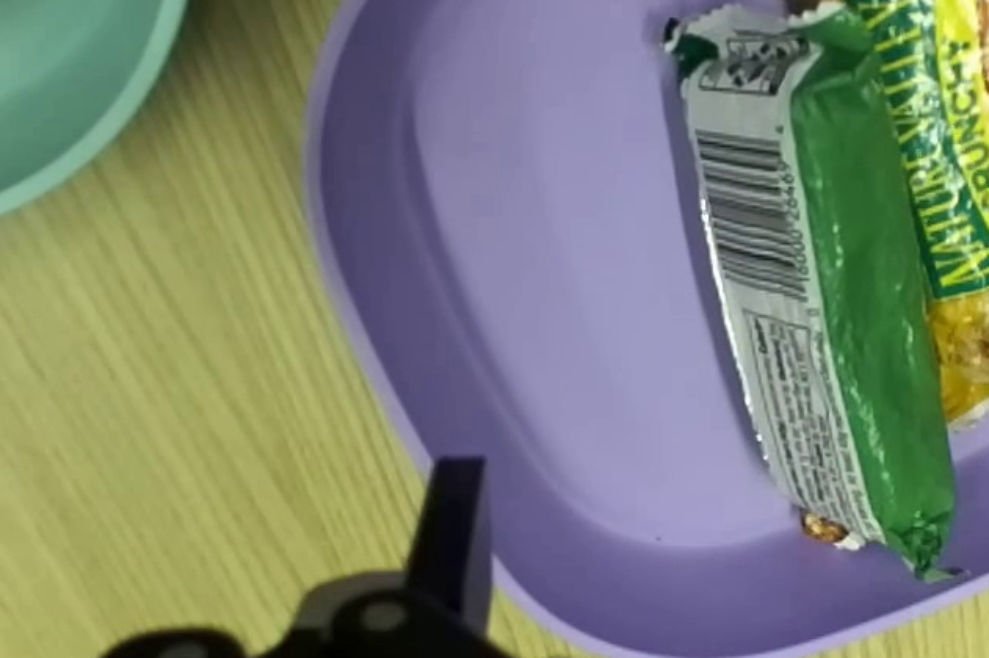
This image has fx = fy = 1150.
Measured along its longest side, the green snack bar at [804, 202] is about 0.112m.
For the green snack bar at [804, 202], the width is 0.043m.
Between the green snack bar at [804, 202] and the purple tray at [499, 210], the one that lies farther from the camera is the purple tray.
